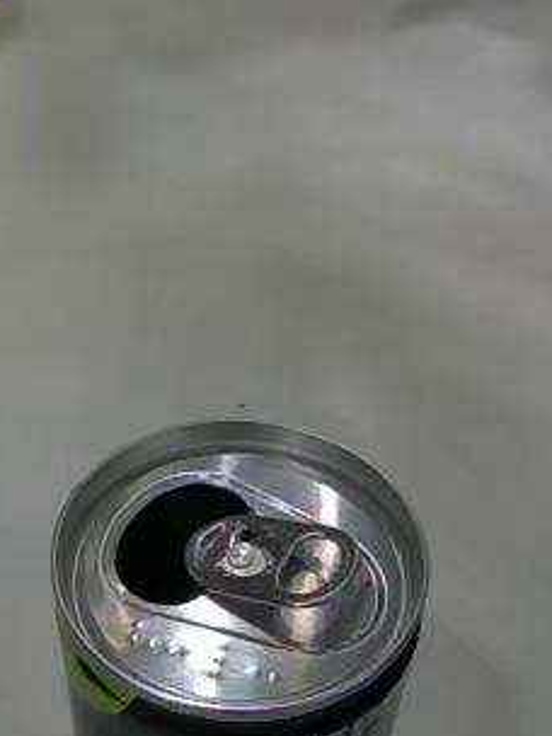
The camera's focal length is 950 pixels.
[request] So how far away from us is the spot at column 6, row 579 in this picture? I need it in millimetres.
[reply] Roughly 251 millimetres from the viewpoint.
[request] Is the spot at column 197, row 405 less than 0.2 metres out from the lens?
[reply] No
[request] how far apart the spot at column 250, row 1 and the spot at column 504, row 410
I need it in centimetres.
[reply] Approximately 38.0 centimetres.
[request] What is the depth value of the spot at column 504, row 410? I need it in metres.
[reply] 0.315 metres.
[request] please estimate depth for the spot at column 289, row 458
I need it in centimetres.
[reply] It's roughly 14.8 centimetres from the lens.
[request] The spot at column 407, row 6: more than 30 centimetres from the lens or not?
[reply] Yes
